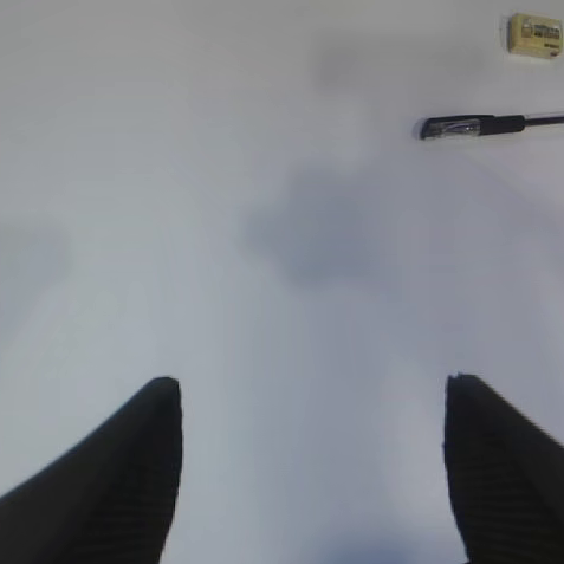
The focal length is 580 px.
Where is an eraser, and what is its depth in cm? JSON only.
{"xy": [535, 33], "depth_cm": 36.9}
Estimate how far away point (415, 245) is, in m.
0.344
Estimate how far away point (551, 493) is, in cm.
7.6
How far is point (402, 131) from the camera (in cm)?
35.2
